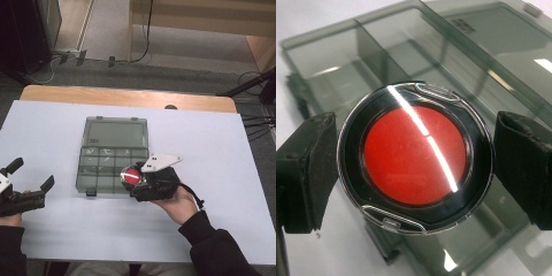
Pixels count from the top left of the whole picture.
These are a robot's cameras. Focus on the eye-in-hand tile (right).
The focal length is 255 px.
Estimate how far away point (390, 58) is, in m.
0.189
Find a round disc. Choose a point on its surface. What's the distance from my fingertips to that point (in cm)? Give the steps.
Where the fingertips would meet: pixel (417, 150), depth ≈ 11.2 cm
Round disc: pixel (416, 156), depth ≈ 8.9 cm
Forward = object depth - fingertip depth = 8.9 - 11.2 = -2.3 cm
Right of the fingertips ≈ -0.2 cm
Down from the fingertips ≈ 0.1 cm
Straight-line distance = √(forward² + right² + down²) = √((-2.3)² + (-0.2)² + 0.1²) = 2.3 cm
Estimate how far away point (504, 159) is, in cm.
9.3
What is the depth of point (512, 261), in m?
0.153
